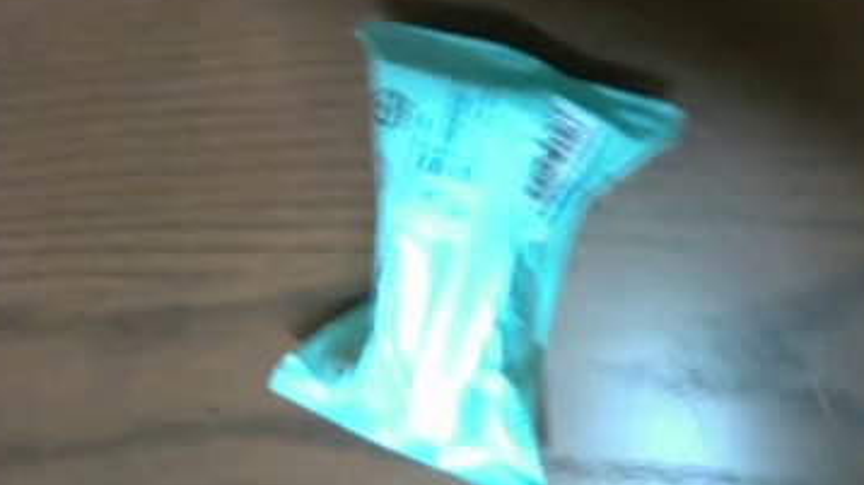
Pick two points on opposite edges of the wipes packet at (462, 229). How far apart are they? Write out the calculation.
Physical size ≈ 11.7 cm
Opposite edges: (381, 441), (529, 56)
Size in the image = sqrt((529 - 381)^2 + (441 - 56)^2) = 412 px
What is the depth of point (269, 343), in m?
0.260
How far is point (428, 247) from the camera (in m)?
0.203
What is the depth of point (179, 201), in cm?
25.3
